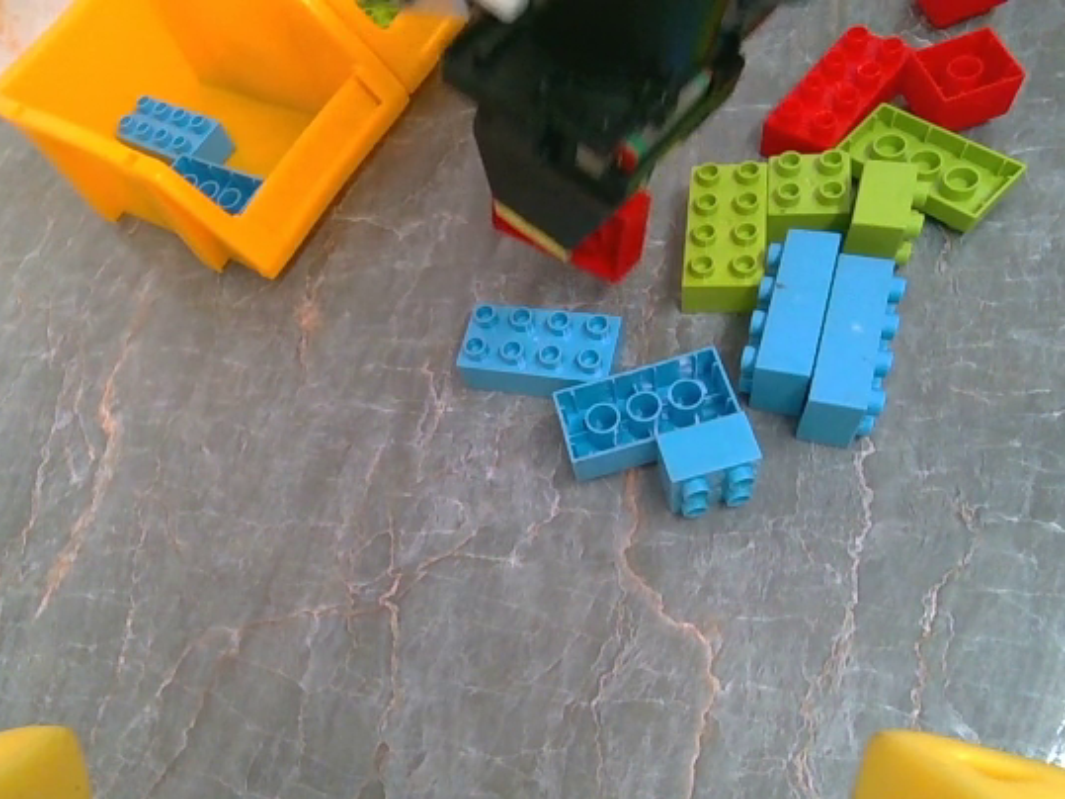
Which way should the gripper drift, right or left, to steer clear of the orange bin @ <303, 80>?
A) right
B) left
A) right
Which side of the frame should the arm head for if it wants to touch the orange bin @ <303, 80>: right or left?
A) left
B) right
A) left
